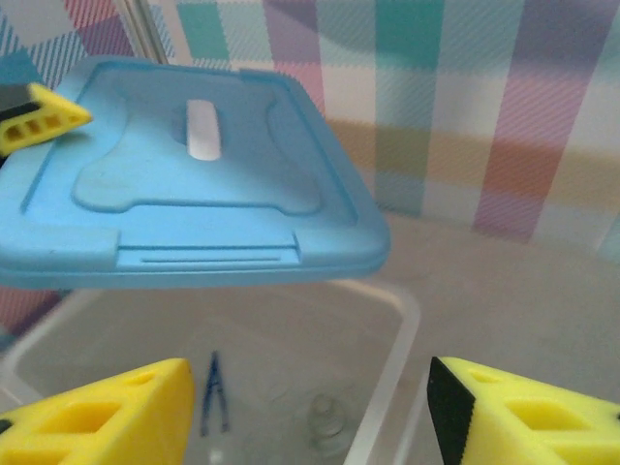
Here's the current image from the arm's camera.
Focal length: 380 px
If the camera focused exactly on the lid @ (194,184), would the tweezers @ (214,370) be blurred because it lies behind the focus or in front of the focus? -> behind the focus
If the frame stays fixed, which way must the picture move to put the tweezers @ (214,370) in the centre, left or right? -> right
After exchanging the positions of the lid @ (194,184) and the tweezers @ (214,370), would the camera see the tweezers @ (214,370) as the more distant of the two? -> no
